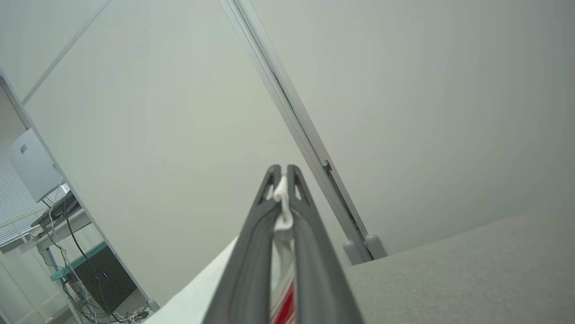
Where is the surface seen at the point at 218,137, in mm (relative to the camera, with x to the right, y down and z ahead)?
(-213, -70, 690)

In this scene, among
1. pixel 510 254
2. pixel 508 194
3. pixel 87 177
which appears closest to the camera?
pixel 510 254

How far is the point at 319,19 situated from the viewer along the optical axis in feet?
1.761

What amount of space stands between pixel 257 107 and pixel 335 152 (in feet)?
0.849

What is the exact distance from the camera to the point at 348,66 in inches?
21.71

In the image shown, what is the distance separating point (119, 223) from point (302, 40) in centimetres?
96.6

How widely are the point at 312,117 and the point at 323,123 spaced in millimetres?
35

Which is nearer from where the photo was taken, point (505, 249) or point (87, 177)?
point (505, 249)

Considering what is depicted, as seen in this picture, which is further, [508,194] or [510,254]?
[508,194]

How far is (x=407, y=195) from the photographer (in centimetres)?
60.3

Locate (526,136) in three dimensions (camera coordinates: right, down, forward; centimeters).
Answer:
(56.4, -5.5, 48.9)

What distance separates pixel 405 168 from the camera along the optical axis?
0.585m

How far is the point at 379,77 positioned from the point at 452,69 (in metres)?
0.159

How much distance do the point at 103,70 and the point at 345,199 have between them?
2.918ft

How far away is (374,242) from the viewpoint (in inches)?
25.95

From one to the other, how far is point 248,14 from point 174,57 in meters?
0.260

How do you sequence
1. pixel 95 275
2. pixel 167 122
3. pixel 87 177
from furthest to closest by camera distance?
pixel 95 275
pixel 87 177
pixel 167 122

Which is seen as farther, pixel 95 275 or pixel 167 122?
pixel 95 275

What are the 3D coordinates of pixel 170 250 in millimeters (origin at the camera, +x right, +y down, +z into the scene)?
(-456, 359, 861)

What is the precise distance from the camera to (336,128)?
1.980 feet

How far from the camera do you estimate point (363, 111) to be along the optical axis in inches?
22.59

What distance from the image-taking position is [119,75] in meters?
0.706

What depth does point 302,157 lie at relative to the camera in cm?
65.0
